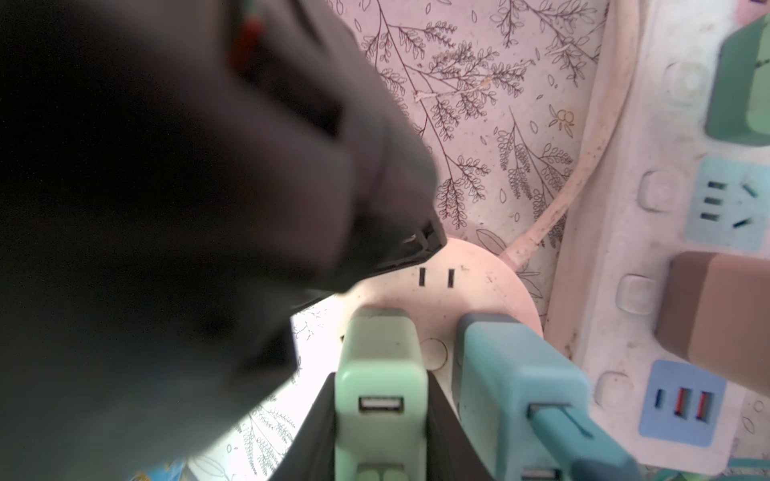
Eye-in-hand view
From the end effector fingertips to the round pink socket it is 0.059 m.
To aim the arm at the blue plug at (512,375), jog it 0.039 m to the right and 0.019 m up.
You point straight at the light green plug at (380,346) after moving 0.001 m to the right and 0.021 m up.
